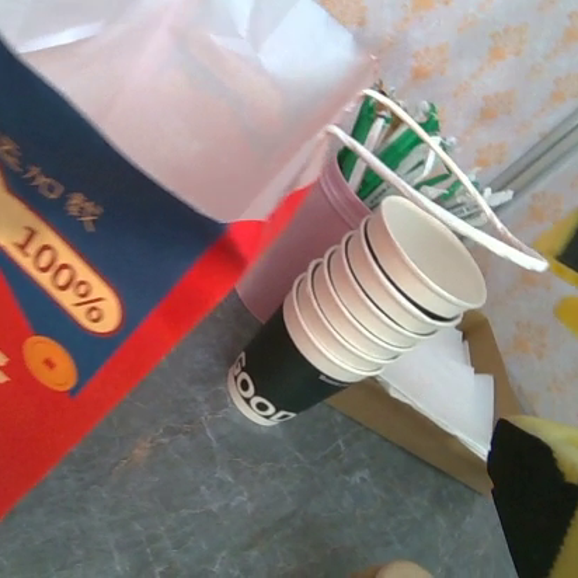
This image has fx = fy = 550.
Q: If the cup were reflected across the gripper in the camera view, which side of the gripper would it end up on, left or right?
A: left
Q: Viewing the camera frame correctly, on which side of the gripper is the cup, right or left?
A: right
